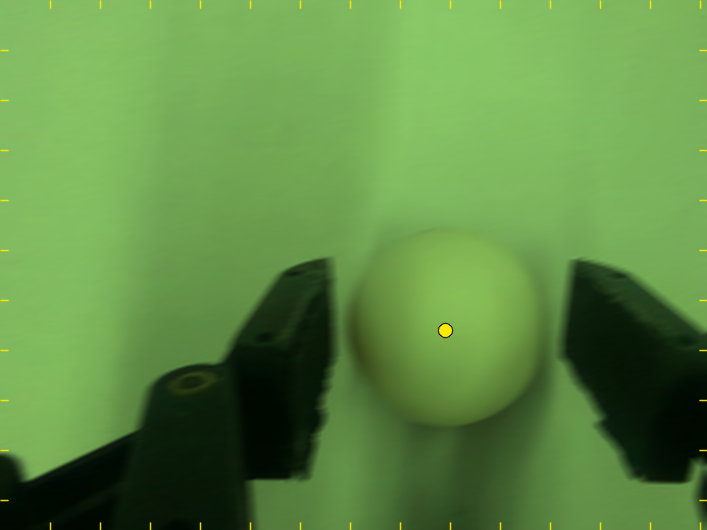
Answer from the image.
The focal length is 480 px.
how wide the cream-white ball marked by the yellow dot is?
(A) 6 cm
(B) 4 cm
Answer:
B
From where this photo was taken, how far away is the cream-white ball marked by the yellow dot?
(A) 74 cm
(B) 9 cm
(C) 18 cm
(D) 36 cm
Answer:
B
